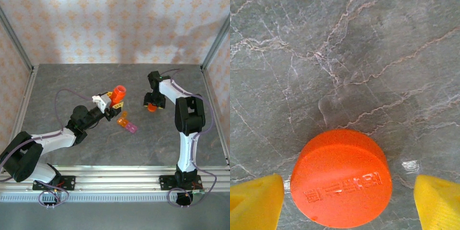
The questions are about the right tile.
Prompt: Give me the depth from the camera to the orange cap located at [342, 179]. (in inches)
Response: Somewhere near 3.5 inches.

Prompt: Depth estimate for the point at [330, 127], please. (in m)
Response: The camera is 0.102 meters from the point at [330, 127].

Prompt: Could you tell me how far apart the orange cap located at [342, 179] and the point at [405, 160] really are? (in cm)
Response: It comes to 4.1 centimeters.

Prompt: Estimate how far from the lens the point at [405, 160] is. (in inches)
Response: I'd say 4.2 inches.

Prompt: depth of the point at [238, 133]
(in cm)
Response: Approximately 10.4 centimeters.

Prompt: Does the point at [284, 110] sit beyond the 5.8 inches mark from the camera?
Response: nope

